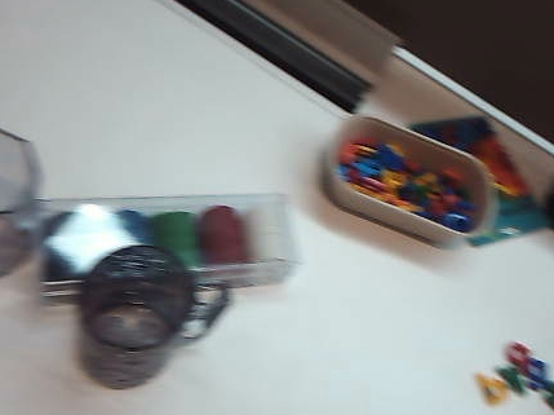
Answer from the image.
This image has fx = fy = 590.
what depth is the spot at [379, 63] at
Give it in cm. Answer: 73.2 cm
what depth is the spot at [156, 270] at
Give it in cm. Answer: 42.6 cm
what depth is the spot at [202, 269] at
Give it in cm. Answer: 49.6 cm
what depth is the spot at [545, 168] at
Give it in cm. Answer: 74.7 cm
